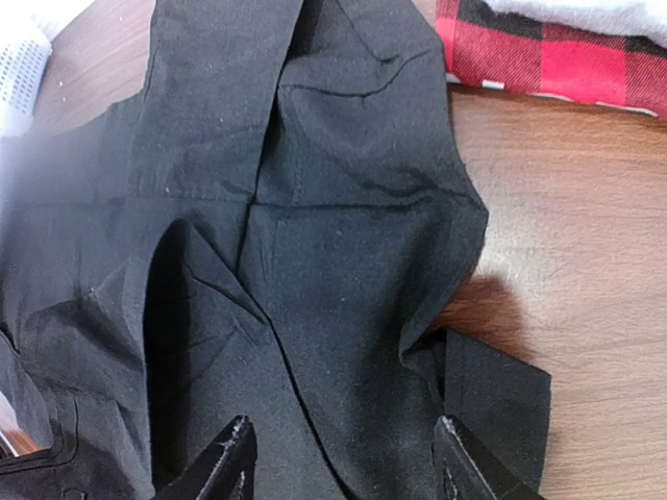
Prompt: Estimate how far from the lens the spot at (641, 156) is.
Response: In this image, the depth of the spot at (641, 156) is roughly 4 inches.

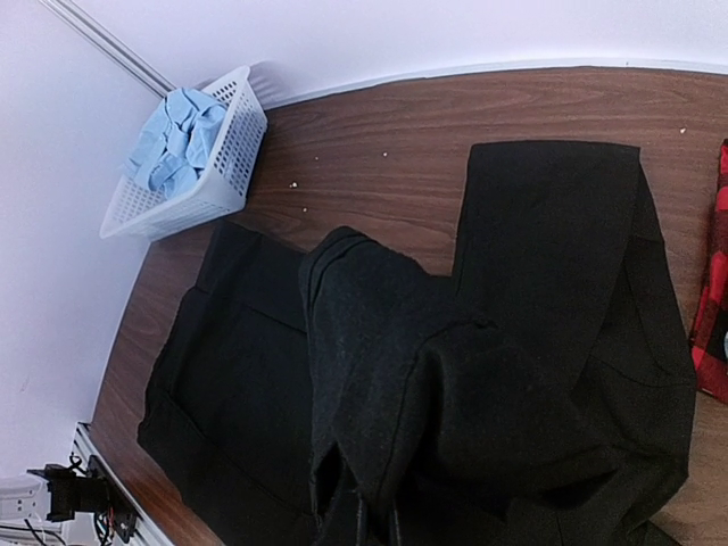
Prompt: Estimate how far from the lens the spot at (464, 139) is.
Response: In this image, the depth of the spot at (464, 139) is roughly 16 inches.

